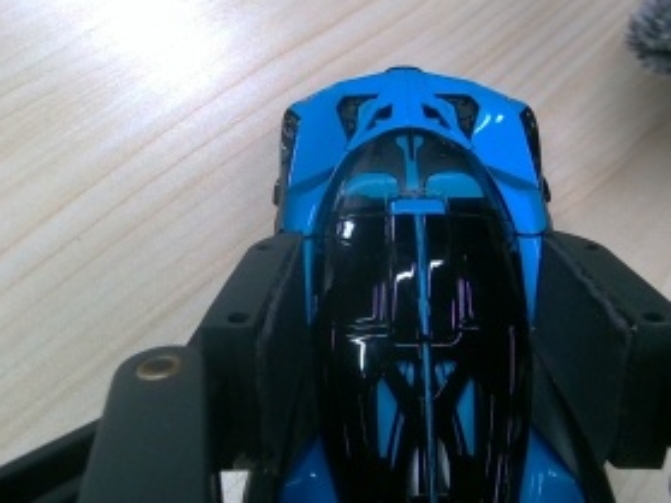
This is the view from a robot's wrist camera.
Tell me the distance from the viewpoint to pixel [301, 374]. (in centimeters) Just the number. 8.7
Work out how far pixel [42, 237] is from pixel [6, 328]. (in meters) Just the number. 0.027
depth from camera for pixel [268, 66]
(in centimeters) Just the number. 18.1
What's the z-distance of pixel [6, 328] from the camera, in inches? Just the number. 5.6
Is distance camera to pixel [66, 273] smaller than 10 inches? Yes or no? Yes.
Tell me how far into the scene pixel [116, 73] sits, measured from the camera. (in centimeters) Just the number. 18.4
